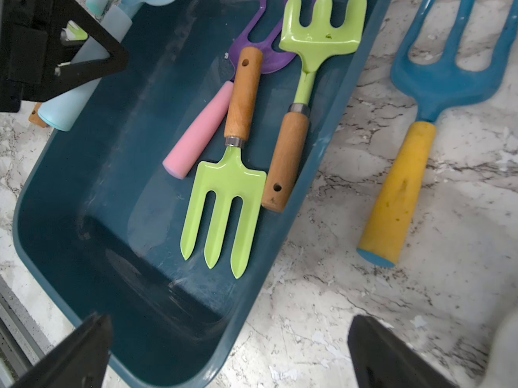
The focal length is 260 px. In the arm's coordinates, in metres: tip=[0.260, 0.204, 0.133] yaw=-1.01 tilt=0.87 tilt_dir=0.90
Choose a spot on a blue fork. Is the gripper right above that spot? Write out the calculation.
Blue fork: pixel (442, 85)
Where the gripper would land: (281, 308)
Gap right in the picture ≈ 0.133 m
Gap up in the picture ≈ 0.149 m
Picture right, in the arm's axes = (cos(yaw), sin(yaw)) = (cos(-1.01), sin(-1.01)) = (0.532, -0.847)
Picture up, in the arm's axes = (-sin(yaw), cos(yaw)) = (0.847, 0.532)
Move = gap right × picture right + gap up × picture up = 0.133 × (0.532, -0.847) + 0.149 × (0.847, 0.532) = (0.197, -0.033) m
New position = tip + move = (0.260, 0.204) + (0.197, -0.033) = (0.457, 0.171) m
Length of the move = √(0.197² + (-0.033)²) = 0.200 m
Lined up (within 0.02 m)? 0.200 ≥ 0.02, so no
